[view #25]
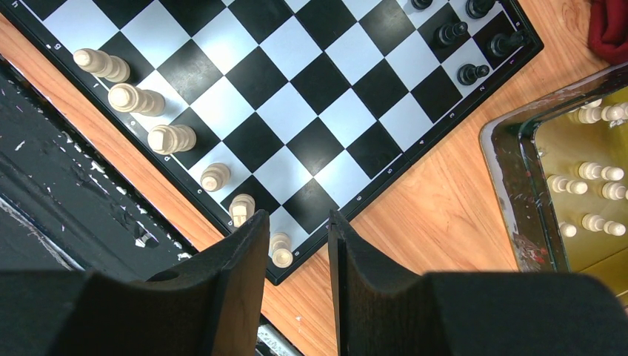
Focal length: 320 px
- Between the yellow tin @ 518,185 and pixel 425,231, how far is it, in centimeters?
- ~8.0 cm
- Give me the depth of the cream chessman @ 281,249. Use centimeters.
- Its depth is about 20.9 cm.
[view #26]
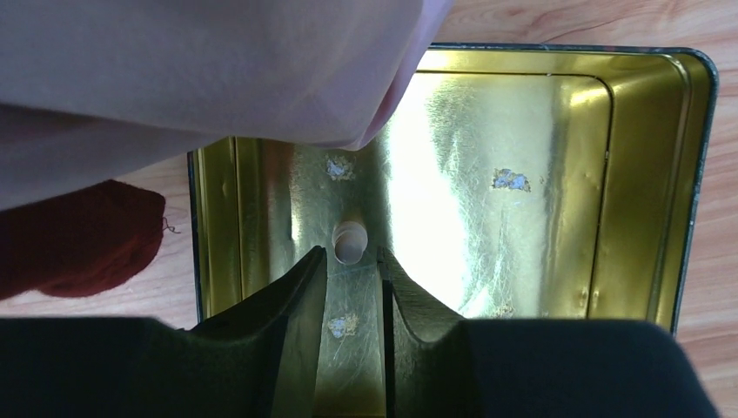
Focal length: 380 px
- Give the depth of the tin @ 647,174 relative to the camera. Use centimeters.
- Maybe 14.4 cm.
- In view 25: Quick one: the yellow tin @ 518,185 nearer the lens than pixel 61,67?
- No.
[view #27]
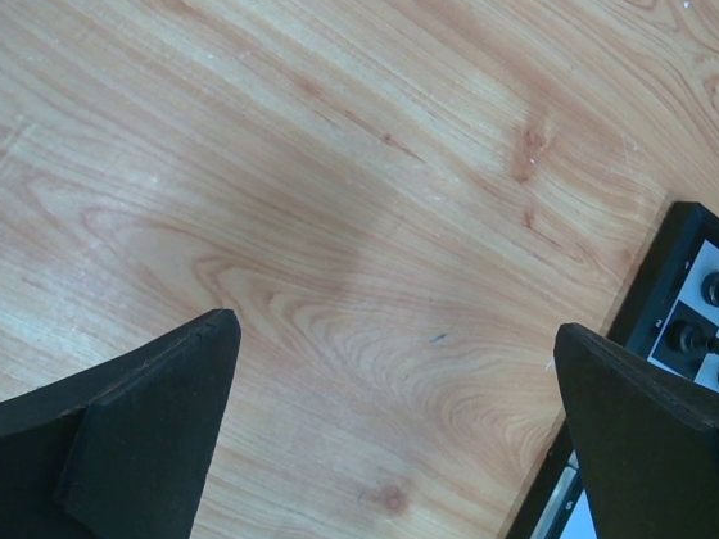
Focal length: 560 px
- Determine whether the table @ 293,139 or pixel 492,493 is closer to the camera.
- The closer one is the table @ 293,139.
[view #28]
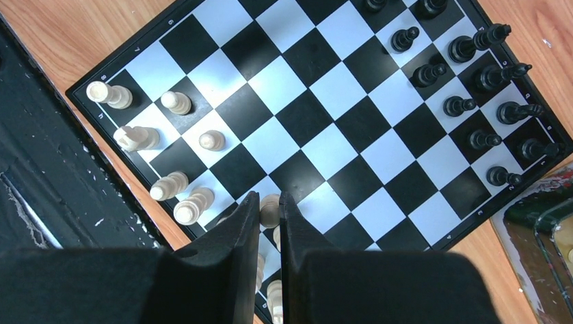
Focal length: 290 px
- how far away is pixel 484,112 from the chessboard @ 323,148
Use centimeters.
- Approximately 12.8 cm.
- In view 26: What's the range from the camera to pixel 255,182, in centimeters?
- The camera is 17.0 cm from pixel 255,182.
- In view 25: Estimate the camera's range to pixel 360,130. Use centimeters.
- Around 23.6 cm.
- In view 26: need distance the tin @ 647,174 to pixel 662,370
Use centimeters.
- approx 14.4 cm
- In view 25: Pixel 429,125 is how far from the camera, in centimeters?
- Looks like 24.3 cm.
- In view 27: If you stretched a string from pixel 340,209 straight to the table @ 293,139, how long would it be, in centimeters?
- That's roughly 3.4 cm.
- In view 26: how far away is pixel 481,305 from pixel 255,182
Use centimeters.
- Estimated: 12.3 cm.
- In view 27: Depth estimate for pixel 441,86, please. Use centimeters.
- That's 23.5 cm.
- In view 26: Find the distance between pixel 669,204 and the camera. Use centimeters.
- I'd estimate 13.3 cm.
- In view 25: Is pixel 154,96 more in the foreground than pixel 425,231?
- Yes.
